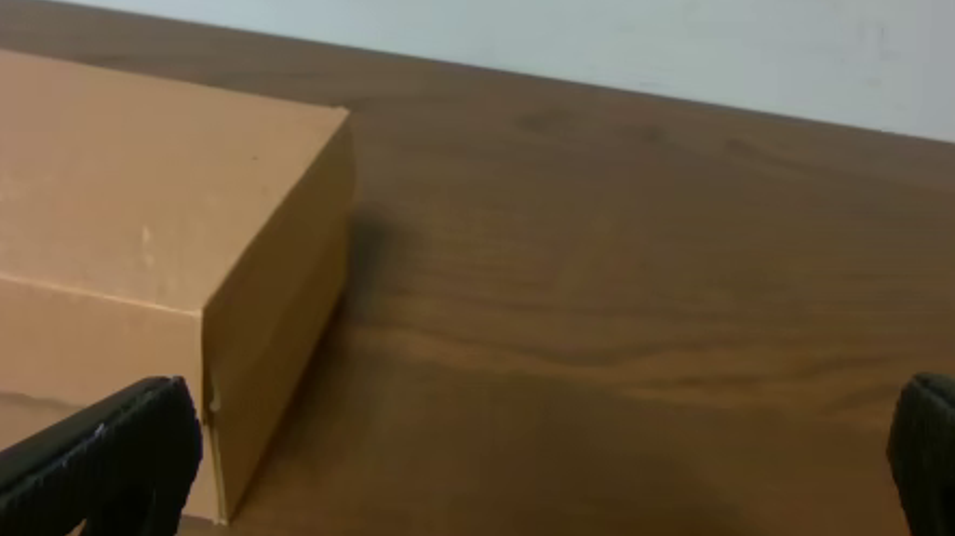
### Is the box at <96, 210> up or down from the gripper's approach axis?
To aim directly at the box at <96, 210>, the end effector must shift, in its own frame, down.

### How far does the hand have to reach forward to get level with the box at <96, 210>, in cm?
11.9 centimeters more.

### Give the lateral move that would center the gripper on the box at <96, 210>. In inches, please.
5.3 inches left to line up with the box at <96, 210>.

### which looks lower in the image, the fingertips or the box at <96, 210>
In the image, the fingertips appear lower than the box at <96, 210>.

